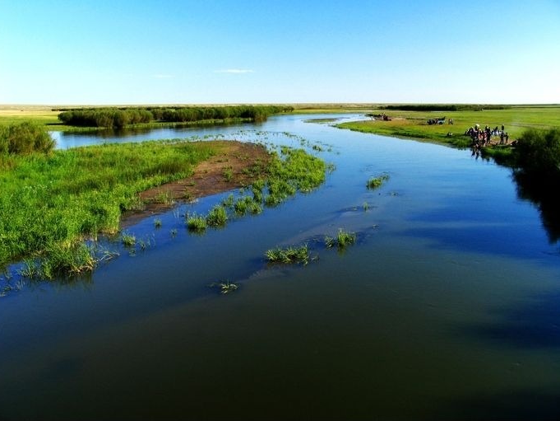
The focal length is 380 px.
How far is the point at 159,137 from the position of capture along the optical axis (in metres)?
52.5

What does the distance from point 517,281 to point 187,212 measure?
13498 millimetres

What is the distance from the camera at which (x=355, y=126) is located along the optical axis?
67.3 metres

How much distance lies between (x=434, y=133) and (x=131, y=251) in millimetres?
45785

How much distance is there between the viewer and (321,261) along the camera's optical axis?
12.4 meters

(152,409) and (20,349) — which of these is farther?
(20,349)

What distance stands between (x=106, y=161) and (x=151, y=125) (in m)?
54.5

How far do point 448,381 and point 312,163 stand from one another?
77.5ft

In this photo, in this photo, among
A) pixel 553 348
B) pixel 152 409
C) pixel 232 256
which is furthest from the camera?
pixel 232 256

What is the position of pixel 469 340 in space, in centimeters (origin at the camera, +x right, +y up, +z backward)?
(412, -282, -819)

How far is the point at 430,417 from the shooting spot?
6.27 metres

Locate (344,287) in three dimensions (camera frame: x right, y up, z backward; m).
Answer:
(1.82, -2.18, -10.72)

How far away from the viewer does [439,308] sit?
9496 millimetres

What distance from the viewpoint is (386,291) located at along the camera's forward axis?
10379 mm

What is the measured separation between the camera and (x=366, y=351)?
26.1ft

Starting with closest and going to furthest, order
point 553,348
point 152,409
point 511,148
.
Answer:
point 152,409 → point 553,348 → point 511,148

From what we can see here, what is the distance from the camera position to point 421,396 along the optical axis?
6.72 meters

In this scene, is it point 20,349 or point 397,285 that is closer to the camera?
point 20,349

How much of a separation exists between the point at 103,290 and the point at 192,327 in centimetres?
363

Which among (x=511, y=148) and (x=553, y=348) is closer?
(x=553, y=348)

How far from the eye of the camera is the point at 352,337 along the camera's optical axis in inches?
332

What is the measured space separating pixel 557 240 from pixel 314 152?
25.1 meters

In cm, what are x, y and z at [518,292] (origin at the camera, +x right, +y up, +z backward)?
(641, -221, -1014)
